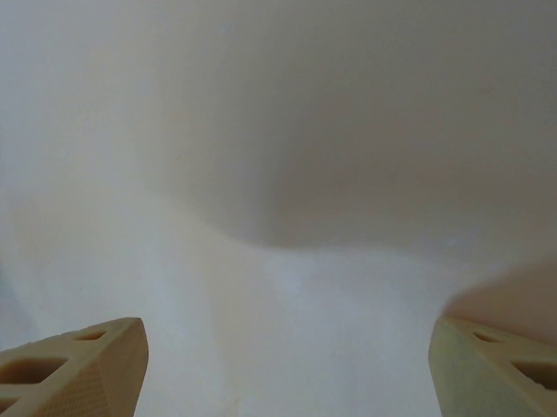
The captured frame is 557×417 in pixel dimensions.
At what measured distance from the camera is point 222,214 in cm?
12.3

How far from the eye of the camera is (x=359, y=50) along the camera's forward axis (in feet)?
0.273

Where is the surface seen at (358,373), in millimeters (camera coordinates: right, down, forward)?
(24, 50, 113)

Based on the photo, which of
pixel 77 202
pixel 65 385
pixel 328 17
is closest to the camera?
pixel 65 385

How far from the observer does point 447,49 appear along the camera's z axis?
0.074 meters

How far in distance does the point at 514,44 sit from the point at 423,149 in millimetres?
26

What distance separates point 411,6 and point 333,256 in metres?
0.063

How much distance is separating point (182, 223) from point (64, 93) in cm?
7.5

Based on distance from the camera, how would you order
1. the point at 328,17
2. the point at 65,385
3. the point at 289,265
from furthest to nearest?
the point at 289,265
the point at 328,17
the point at 65,385

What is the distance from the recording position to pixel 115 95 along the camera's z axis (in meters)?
0.134

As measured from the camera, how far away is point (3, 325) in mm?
292

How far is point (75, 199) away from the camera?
171 millimetres

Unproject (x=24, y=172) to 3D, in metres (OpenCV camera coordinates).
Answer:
(-0.129, -0.018, 0.192)

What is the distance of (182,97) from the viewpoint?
117mm

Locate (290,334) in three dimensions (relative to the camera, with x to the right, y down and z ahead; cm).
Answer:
(0.4, 4.1, 12.4)

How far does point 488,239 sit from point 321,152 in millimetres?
44

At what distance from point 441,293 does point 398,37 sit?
60 millimetres

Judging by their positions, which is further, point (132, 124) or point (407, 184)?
point (132, 124)

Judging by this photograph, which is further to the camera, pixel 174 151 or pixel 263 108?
pixel 174 151

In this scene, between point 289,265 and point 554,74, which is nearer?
point 554,74

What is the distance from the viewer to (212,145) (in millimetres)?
116

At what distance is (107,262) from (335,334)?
11.4 centimetres

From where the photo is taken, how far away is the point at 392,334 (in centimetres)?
10.2
